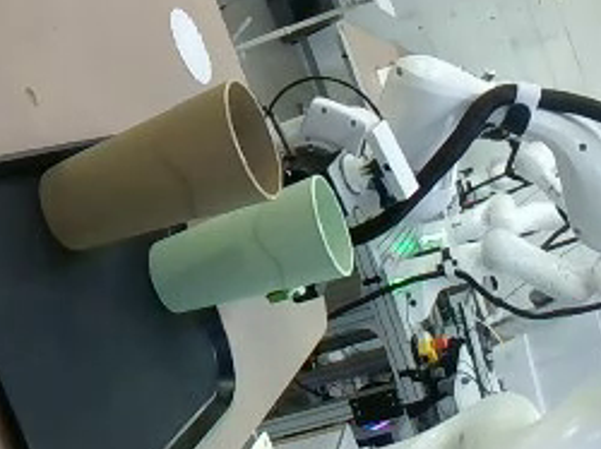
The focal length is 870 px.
Width-wise, the tan cup located at [195, 162] comes in at 7 cm.
The real-world length of the tan cup located at [195, 162] comes to approximately 17 cm.
